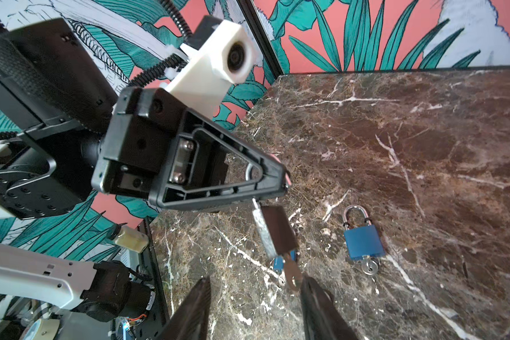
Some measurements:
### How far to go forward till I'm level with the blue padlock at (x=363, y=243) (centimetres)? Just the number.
14.1

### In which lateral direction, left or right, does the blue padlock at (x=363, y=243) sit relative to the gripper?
right

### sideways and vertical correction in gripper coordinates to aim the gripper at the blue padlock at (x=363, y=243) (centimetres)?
15.9 to the right, 11.3 down

